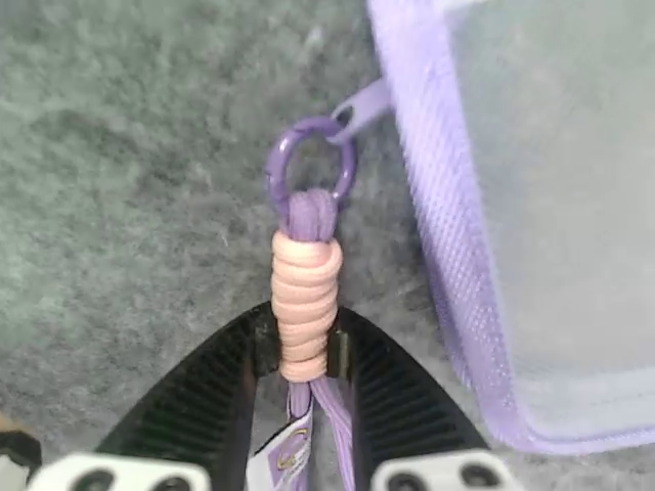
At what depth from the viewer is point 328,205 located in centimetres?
11.2

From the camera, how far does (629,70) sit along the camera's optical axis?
0.103 meters

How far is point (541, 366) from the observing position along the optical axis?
0.145 metres

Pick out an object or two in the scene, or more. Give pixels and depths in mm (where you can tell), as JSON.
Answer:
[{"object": "pouch", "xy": [553, 205], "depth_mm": 116}, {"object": "purple ring", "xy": [312, 169]}]

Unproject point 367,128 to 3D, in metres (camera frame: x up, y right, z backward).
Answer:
(0.027, 0.011, -0.113)

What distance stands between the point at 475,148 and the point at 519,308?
0.052 metres

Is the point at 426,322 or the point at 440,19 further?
the point at 426,322

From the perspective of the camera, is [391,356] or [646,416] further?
[646,416]

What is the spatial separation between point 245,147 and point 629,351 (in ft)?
0.419

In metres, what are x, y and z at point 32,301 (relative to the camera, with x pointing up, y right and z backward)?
(-0.018, -0.086, -0.138)

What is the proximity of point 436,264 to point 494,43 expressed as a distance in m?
0.054

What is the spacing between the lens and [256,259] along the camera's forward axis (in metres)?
0.129

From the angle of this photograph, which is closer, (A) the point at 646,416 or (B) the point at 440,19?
(B) the point at 440,19

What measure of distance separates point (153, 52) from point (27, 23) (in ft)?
0.091

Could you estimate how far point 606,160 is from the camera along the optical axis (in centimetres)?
11.2

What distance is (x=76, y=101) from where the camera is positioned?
110mm

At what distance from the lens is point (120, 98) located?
0.110 meters

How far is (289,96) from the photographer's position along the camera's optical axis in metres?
0.108
